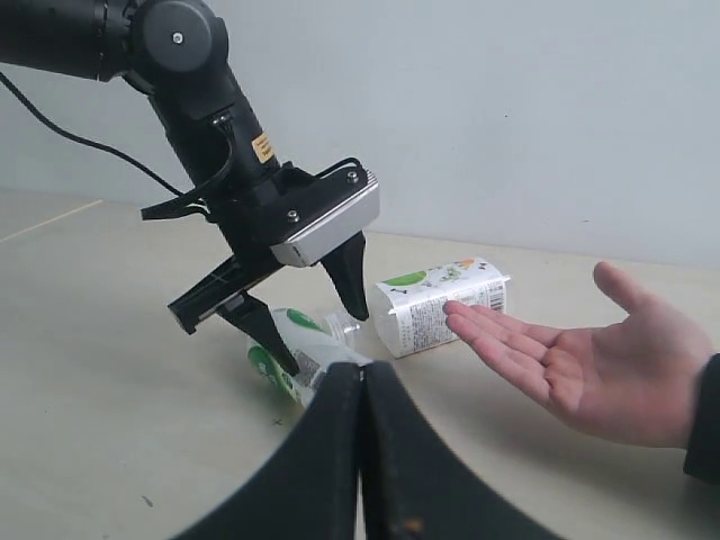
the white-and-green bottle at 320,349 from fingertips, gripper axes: 2.8 centimetres to the left, then 15.1 centimetres down, then 27.6 centimetres forward
